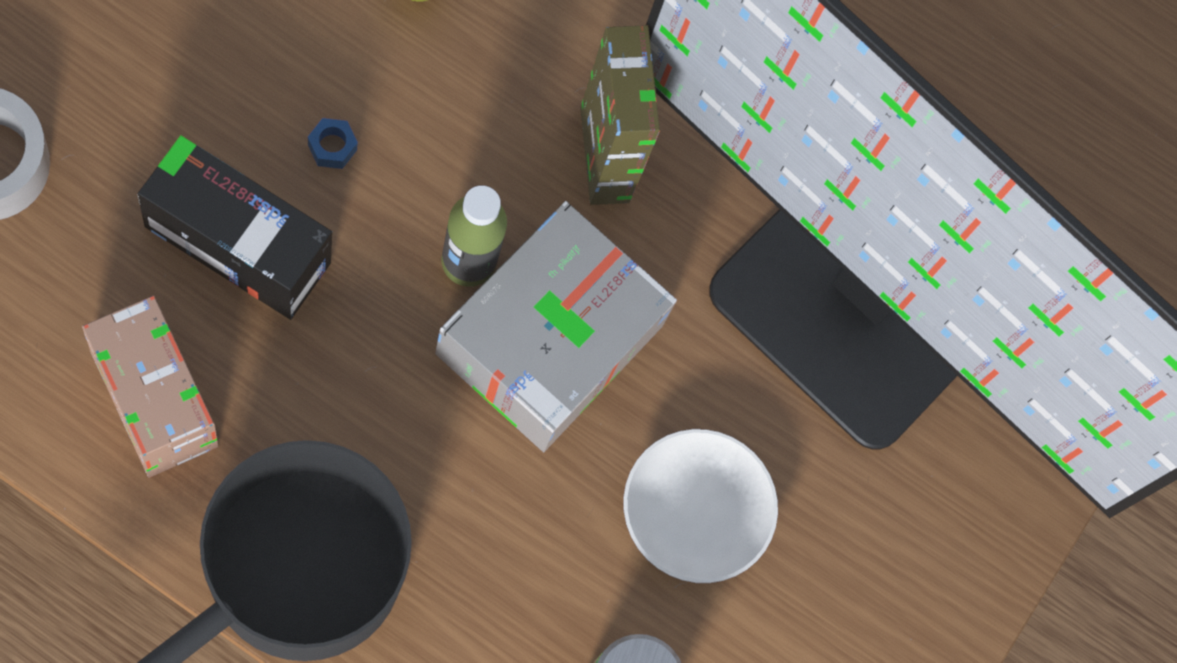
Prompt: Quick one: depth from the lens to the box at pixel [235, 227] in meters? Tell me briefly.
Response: About 1.87 meters from the camera.

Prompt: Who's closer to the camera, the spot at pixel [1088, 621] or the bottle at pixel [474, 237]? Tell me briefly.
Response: The bottle at pixel [474, 237] is closer to the camera.

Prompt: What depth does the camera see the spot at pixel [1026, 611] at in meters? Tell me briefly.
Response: Somewhere near 1.96 meters.

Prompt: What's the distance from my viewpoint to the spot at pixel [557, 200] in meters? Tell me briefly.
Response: Close to 2.01 meters.

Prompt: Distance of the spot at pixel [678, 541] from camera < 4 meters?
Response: yep

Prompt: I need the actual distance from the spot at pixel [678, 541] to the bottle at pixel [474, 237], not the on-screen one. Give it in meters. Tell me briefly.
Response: 0.32 meters

